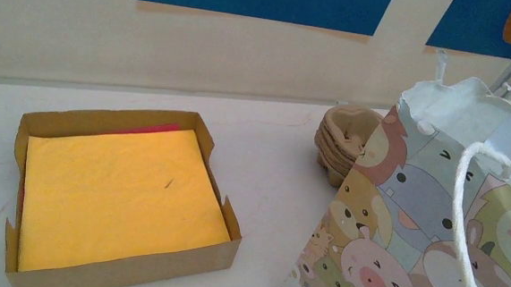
Query: Which way should the camera turn, right or left, for the animal-print gift bag at [381, 241] to leave the frame before whatever is at the centre of the current view does?
Result: left
Query: Turning the photo upside down by flipping it top to bottom, on which side would the animal-print gift bag at [381, 241] appear, left or right?
Result: right
Query: Imagine wiping the image blank with a sideways stroke beginning at the right border. Does the brown cardboard box at [41, 285] vanish ahead of the centre point?
Result: no
